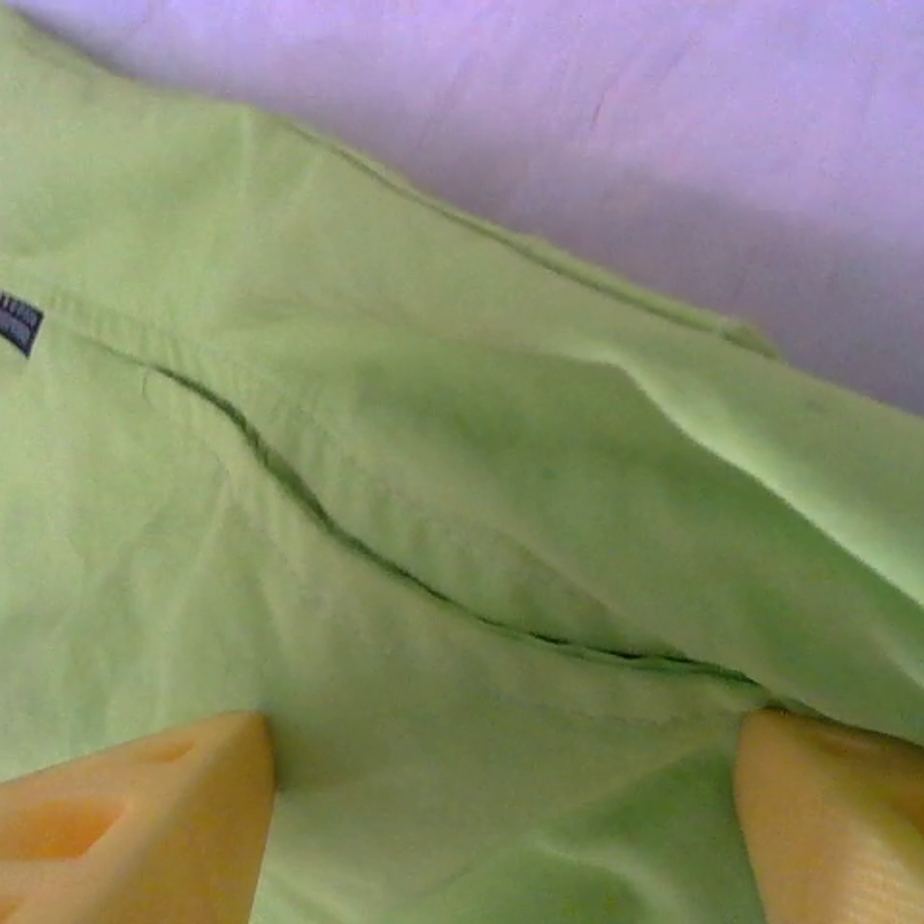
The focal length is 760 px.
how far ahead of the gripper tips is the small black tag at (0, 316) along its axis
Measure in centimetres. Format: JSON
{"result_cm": 6.6}
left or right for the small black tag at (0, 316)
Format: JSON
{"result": "left"}
